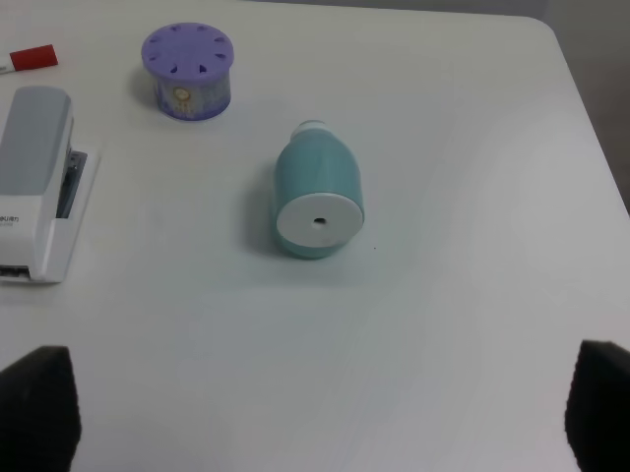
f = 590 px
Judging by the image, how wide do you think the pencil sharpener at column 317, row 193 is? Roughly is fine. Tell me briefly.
Somewhere near 6 centimeters.
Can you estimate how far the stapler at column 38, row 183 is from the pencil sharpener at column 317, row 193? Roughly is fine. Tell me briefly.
Around 18 centimeters, point to point.
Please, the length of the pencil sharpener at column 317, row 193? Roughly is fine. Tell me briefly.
10 centimeters end to end.
